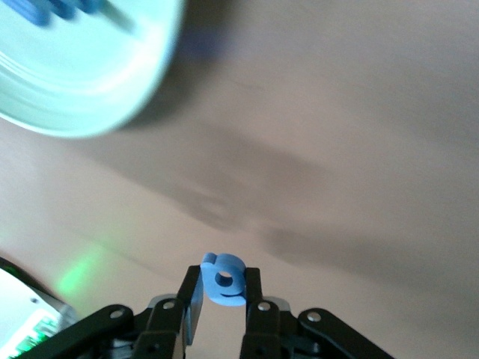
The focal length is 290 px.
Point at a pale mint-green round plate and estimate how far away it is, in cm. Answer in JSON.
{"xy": [78, 76], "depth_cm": 16.1}
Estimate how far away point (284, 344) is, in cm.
10.7
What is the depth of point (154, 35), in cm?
13.0
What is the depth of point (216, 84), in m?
0.14
